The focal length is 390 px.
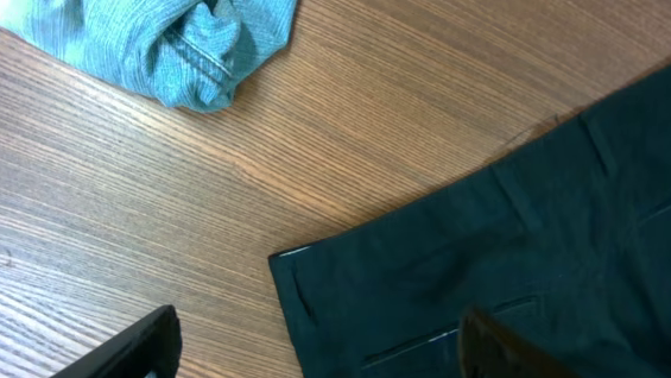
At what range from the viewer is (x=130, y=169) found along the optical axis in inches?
9.00

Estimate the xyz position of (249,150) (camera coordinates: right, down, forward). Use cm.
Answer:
(-5.4, -2.4, 24.2)

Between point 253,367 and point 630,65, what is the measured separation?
1.131 ft

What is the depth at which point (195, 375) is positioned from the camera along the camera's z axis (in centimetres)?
24.7

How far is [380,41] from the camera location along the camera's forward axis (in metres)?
0.25

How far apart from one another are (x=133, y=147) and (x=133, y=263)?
71mm

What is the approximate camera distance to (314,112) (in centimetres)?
24.7

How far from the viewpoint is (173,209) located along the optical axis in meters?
0.24

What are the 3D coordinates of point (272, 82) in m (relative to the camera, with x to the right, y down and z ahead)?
(-0.040, -0.067, 0.241)

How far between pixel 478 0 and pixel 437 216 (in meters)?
0.15

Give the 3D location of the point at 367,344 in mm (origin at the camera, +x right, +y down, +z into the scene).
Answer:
(21, 105, 261)

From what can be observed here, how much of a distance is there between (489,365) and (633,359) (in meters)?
0.32

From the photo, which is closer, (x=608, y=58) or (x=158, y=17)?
(x=158, y=17)

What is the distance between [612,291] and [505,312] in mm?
92

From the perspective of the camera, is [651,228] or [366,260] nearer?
[366,260]

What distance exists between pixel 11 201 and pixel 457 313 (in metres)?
0.29

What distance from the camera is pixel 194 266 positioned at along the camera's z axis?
0.791ft

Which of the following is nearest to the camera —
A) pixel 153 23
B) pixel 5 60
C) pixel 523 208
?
pixel 153 23

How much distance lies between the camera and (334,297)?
0.26 meters

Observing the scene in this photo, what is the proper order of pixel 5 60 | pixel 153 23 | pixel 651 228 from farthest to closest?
pixel 651 228 → pixel 5 60 → pixel 153 23

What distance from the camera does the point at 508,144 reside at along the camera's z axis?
0.28 meters

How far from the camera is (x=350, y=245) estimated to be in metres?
0.26

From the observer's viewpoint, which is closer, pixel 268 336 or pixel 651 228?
pixel 268 336
